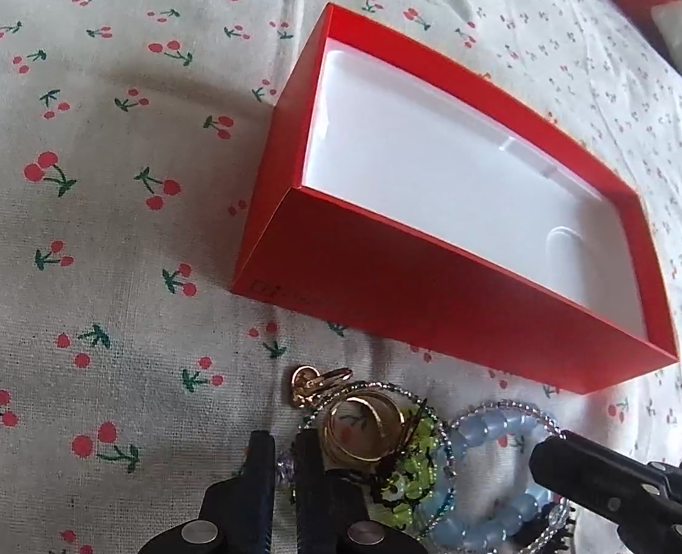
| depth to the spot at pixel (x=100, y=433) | 10.4 centimetres |
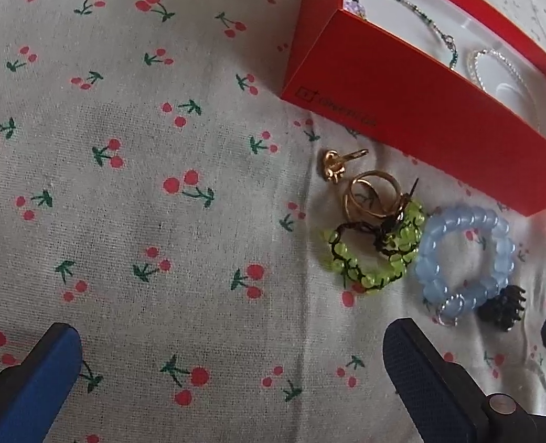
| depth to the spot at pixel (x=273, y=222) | 14.9 centimetres |
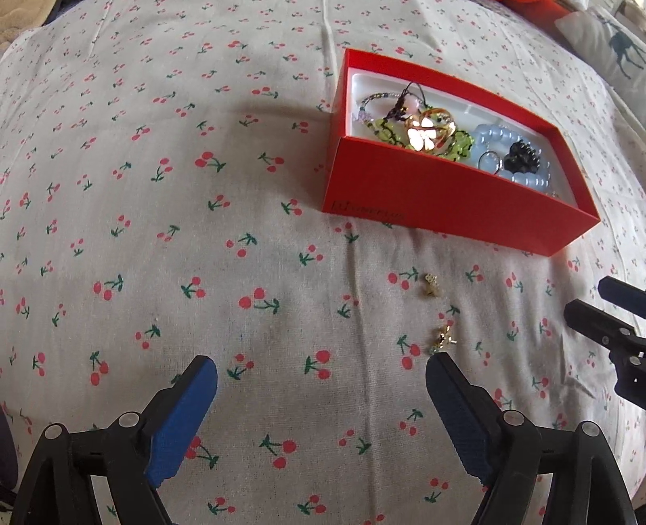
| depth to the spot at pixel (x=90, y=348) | 11.4 centimetres |
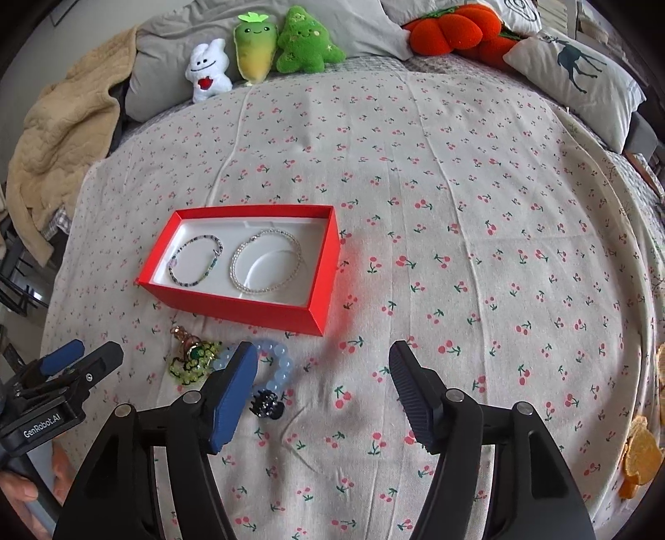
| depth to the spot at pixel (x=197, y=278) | 21.8 centimetres |
